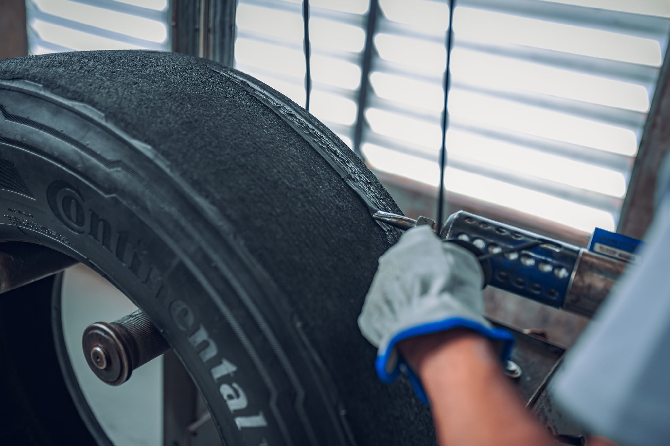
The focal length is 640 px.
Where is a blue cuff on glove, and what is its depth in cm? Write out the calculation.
Position in the image: (431, 329)
Endpoints: (374, 367), (507, 331)
Apparent span = √((507 − 374)² + (367 − 331)²) = 138 px
True span ≈ 12.8 cm
Distance from the camera = focal length × true span ÷ apparent span = 640 × 12.8 ÷ 138 = 59.4 cm
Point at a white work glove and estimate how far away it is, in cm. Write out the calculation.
Position in the image: (424, 299)
Endpoints: (376, 367), (464, 248)
Apparent span = √((464 − 376)² + (367 − 248)²) = 148 px
True span ≈ 14.7 cm
Distance from the camera = focal length × true span ÷ apparent span = 640 × 14.7 ÷ 148 = 63.6 cm
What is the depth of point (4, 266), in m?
0.856
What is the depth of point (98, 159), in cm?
69.0
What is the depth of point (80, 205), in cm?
71.7
